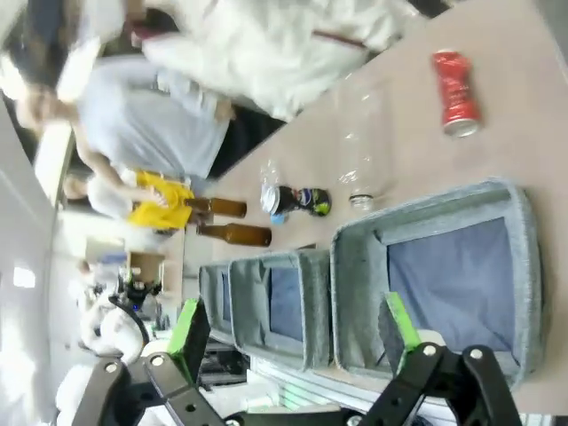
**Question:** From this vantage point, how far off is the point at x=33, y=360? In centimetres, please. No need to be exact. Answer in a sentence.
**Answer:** The point at x=33, y=360 appears at a camera distance of 309 cm.

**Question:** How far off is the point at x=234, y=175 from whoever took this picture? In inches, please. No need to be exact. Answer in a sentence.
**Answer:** The camera sees the point at x=234, y=175 at a depth of 43 in.

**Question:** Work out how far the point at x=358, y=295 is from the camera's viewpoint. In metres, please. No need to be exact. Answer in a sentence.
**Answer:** The z-distance from the camera to the point at x=358, y=295 is 0.48 m.

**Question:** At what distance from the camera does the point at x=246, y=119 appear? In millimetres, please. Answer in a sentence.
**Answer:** The point at x=246, y=119 sits 1205 mm from the camera.

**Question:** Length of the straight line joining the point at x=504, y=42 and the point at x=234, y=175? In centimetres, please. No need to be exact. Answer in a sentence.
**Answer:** As the crow flies, the point at x=504, y=42 to the point at x=234, y=175 is 91 cm.

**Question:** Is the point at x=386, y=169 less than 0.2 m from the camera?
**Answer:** nope

